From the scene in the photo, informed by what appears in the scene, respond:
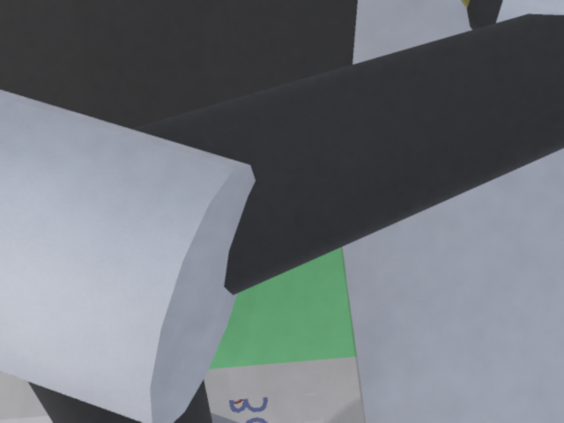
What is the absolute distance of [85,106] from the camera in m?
0.839

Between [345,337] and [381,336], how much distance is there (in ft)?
2.457

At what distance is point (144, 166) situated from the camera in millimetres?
337

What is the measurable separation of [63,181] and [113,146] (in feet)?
0.076

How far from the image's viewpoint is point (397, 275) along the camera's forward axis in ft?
5.484

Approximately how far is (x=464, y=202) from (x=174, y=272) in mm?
1470

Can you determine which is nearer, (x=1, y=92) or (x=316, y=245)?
(x=1, y=92)

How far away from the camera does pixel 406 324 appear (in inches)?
64.02

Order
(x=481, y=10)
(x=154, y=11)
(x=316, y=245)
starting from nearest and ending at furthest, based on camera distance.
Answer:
1. (x=316, y=245)
2. (x=481, y=10)
3. (x=154, y=11)

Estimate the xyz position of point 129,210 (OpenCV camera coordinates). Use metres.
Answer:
(-0.049, 0.000, 0.324)

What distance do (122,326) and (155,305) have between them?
1.3 centimetres

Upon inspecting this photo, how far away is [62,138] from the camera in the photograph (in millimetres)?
343

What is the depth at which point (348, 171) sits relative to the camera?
409 mm

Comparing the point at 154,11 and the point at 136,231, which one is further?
the point at 154,11

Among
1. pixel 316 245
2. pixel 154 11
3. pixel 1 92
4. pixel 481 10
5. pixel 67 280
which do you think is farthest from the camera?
pixel 154 11

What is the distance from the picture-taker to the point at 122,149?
1.126ft

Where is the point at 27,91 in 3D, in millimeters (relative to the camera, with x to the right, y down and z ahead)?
(-205, -97, 816)

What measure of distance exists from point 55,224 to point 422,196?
0.612 ft

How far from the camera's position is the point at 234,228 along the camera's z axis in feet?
1.216

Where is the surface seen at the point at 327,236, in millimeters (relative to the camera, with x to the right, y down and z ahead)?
(19, 10, 413)

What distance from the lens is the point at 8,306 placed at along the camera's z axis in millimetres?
327

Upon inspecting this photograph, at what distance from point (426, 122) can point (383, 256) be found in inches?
49.57

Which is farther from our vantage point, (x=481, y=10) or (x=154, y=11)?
(x=154, y=11)
